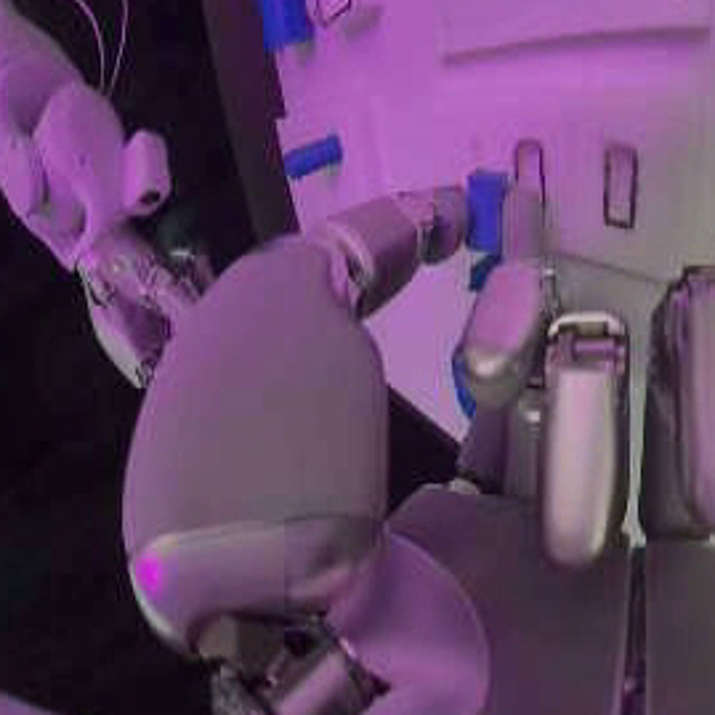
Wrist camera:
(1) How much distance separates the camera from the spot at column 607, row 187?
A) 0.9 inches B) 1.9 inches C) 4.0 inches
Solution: C
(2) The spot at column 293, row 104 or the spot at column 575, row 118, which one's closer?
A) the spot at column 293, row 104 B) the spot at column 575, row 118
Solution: B
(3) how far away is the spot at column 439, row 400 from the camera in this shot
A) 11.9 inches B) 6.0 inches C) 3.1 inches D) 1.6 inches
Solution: A
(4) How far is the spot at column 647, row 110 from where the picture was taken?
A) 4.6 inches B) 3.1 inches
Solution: B
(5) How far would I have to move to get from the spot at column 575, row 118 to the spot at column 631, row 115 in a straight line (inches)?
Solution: 0.9 inches
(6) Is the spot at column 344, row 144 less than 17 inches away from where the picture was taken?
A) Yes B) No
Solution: A
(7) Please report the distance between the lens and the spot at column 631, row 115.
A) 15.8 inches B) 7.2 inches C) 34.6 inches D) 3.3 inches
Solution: D
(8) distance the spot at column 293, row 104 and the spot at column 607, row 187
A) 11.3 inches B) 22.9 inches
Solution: A
